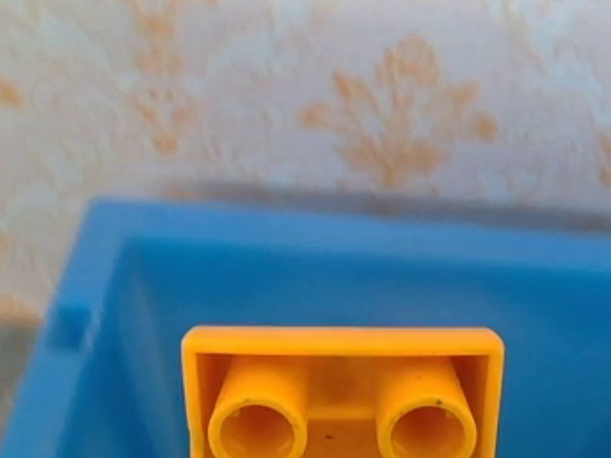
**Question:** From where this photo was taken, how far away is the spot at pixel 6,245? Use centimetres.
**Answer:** ~25.5 centimeters

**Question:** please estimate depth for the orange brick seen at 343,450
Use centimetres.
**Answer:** ~7.0 centimeters

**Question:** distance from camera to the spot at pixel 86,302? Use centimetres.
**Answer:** ~14.2 centimeters

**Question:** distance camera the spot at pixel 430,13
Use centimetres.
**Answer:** ~18.6 centimeters

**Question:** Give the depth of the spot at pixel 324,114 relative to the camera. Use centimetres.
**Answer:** ~20.9 centimeters

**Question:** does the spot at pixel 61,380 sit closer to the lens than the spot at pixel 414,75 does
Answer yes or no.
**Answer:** yes

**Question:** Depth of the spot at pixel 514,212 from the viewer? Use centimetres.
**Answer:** ~23.4 centimeters

